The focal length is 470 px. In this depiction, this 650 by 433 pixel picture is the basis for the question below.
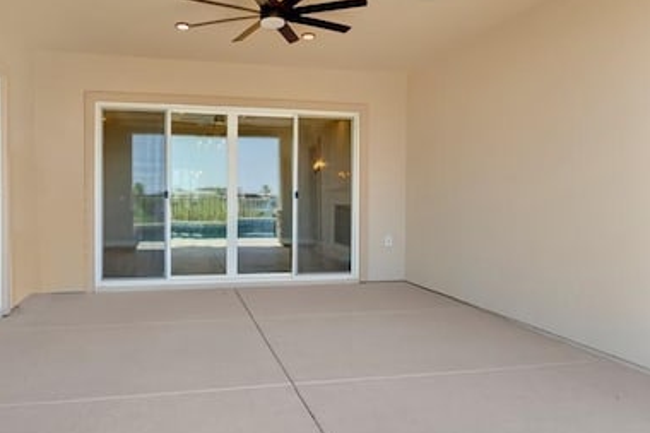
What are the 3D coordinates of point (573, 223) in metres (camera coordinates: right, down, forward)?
(1.84, 0.05, 3.79)

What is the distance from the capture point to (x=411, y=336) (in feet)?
12.6

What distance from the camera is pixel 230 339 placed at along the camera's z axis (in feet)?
11.7

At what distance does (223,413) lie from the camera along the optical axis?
2.34m

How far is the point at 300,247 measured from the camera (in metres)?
6.10

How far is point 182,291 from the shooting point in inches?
208

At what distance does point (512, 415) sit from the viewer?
2.50 meters

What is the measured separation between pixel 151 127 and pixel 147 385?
3.68m

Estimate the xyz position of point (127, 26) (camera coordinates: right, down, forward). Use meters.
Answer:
(-1.91, -1.82, 4.22)

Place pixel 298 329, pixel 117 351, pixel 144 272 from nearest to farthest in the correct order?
pixel 117 351 < pixel 298 329 < pixel 144 272

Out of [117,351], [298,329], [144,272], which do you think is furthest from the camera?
[144,272]

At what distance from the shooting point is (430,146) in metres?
5.69

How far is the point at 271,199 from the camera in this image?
5987mm

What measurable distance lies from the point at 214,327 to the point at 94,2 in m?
2.91

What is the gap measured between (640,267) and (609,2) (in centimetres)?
183

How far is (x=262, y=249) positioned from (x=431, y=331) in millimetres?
2630

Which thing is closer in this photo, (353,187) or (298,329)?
(298,329)

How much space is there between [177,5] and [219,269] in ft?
10.4

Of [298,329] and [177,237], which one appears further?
[177,237]

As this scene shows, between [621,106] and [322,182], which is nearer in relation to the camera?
[621,106]

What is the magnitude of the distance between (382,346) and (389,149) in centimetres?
326

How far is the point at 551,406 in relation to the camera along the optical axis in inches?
104

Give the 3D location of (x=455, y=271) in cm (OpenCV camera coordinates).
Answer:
(137, 59, 527)
